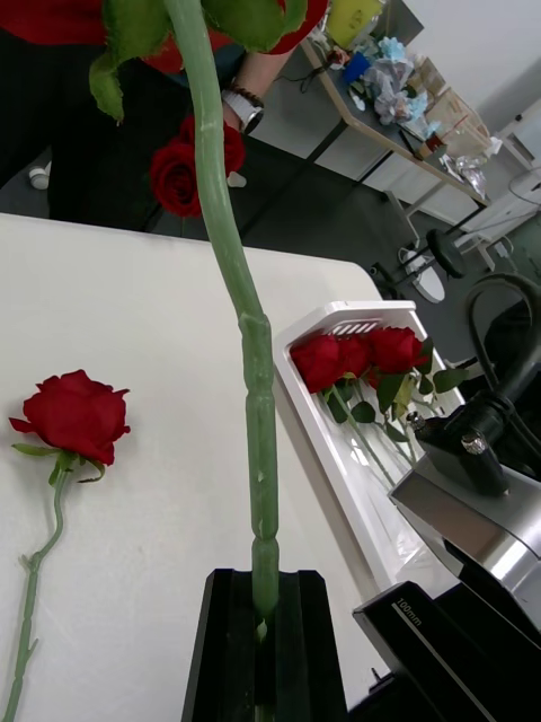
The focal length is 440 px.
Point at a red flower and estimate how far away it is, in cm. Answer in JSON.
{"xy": [76, 412], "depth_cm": 34.7}
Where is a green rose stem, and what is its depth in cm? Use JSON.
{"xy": [61, 472], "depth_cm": 36.4}
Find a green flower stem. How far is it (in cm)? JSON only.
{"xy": [352, 422], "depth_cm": 62.2}
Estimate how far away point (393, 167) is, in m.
3.50
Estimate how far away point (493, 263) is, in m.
4.70
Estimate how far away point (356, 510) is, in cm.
53.8
